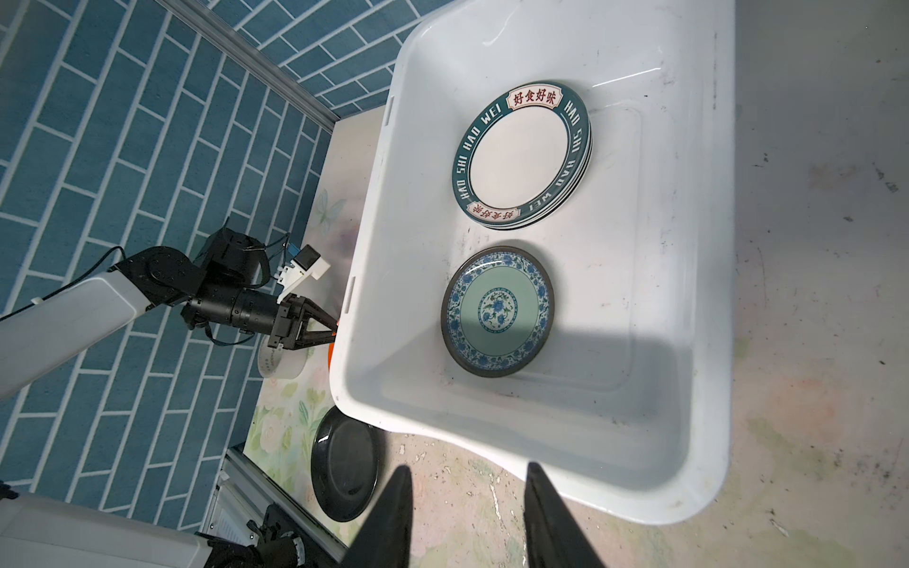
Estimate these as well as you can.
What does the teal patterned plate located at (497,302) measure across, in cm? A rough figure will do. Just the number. 14
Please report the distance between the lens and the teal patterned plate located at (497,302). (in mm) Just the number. 401
